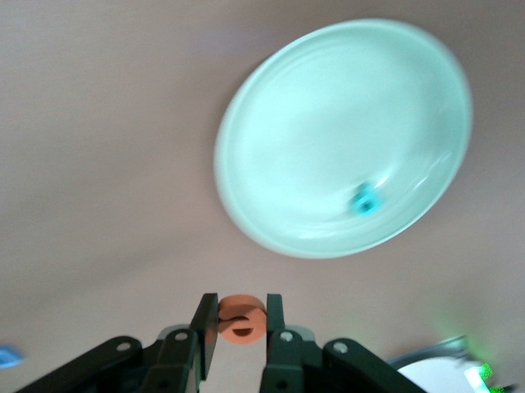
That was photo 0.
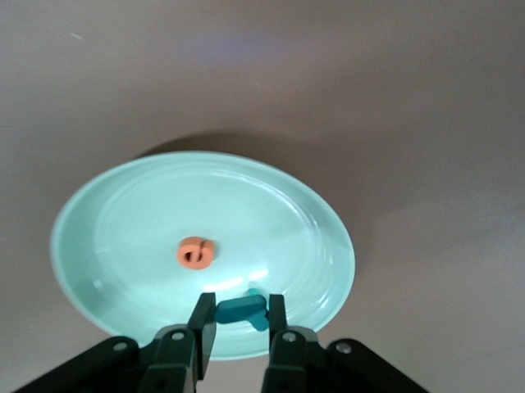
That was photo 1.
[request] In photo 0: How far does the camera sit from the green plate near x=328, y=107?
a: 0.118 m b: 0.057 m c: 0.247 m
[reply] c
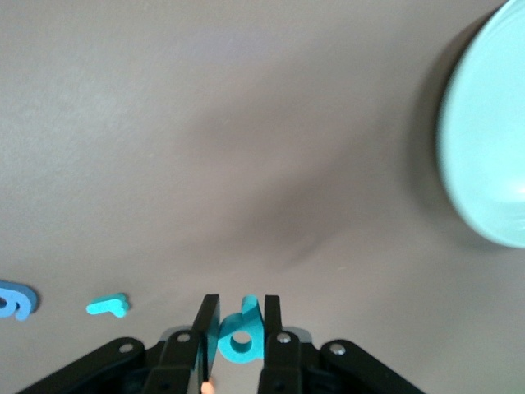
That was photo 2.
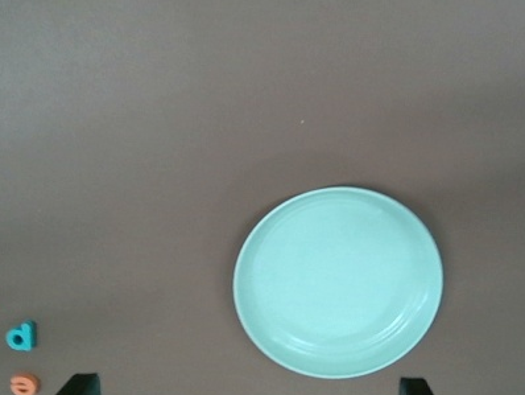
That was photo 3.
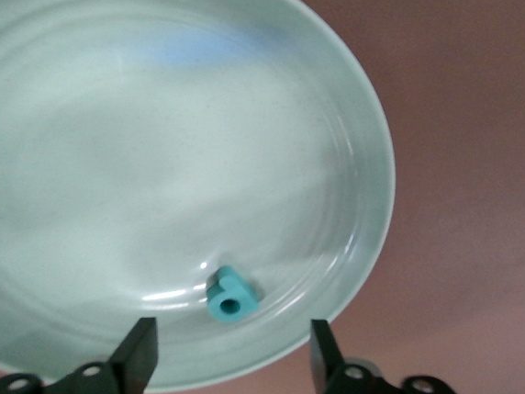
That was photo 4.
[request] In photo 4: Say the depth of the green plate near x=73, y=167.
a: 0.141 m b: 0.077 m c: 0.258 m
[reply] a
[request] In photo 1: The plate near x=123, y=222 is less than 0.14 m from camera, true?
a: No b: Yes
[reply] a
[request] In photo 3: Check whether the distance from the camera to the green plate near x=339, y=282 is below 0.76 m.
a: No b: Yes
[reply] b
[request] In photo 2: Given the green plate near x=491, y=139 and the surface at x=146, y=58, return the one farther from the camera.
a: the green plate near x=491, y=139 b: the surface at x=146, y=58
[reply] a
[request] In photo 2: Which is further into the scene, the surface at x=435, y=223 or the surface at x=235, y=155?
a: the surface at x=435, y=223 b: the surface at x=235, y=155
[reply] a
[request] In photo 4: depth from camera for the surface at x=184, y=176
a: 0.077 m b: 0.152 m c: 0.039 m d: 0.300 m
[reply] b
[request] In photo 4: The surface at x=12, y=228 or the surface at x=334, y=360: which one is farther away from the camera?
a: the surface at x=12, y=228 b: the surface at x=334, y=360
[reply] a
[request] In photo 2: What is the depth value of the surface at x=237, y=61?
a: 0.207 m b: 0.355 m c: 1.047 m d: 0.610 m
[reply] a
